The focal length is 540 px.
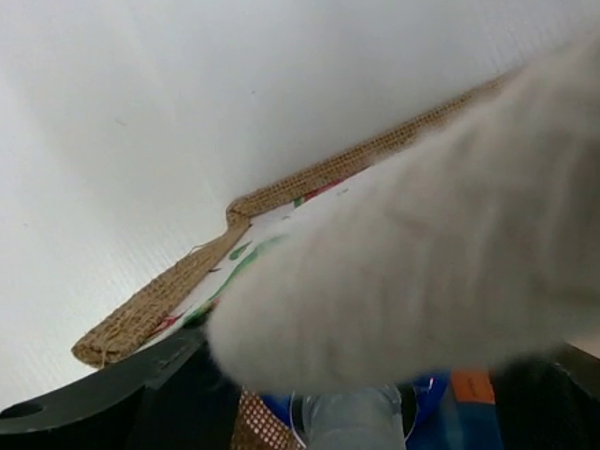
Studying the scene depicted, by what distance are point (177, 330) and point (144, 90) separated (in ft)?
0.559

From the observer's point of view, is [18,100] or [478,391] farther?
[18,100]

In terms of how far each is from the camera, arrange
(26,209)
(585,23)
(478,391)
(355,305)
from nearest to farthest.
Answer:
(355,305) < (478,391) < (585,23) < (26,209)

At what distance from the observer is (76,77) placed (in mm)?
264

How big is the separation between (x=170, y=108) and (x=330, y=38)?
8.2 cm

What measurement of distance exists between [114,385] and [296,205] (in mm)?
171

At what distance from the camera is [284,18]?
248 mm

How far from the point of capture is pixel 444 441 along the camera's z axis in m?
0.135

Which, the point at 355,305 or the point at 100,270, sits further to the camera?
the point at 100,270

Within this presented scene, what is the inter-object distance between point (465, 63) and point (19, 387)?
288 mm

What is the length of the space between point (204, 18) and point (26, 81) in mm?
91

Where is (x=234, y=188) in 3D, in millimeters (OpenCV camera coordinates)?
(-31, -18, 267)

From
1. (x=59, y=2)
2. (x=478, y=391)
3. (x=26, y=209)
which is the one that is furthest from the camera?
(x=26, y=209)

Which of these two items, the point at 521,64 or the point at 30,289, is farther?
the point at 30,289

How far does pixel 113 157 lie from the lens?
0.888 feet

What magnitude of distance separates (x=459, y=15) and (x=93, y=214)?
0.200m

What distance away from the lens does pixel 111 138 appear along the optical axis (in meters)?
0.269

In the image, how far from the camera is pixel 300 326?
8.3 centimetres

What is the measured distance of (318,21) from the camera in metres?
0.246

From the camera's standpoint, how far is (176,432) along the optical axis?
0.099 meters

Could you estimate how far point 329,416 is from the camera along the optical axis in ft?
0.309

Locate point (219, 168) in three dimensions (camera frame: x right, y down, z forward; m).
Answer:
(-0.038, -0.027, 0.266)

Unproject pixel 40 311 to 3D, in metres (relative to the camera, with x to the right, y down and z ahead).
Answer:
(-0.135, 0.045, 0.293)
